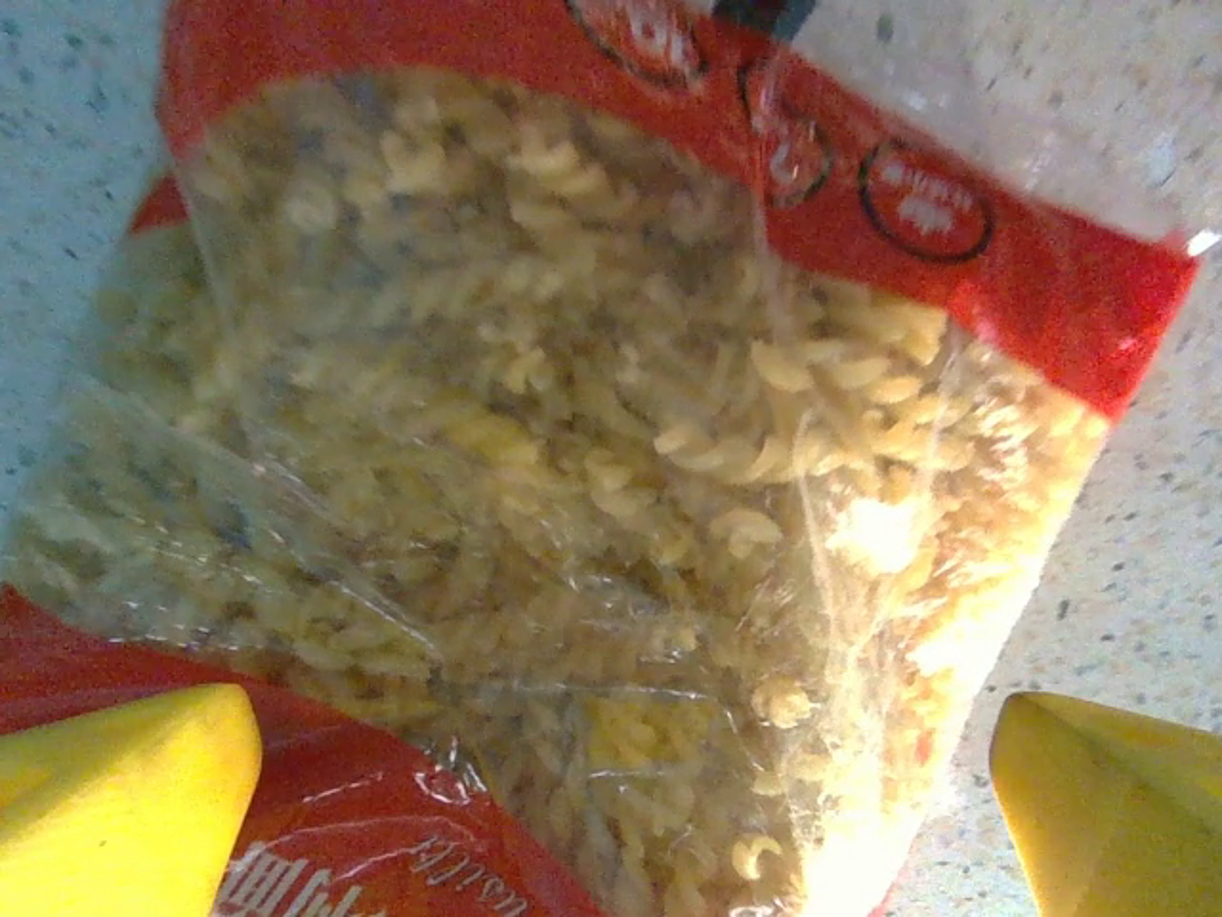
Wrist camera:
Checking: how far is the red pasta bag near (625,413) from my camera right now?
3.8 in
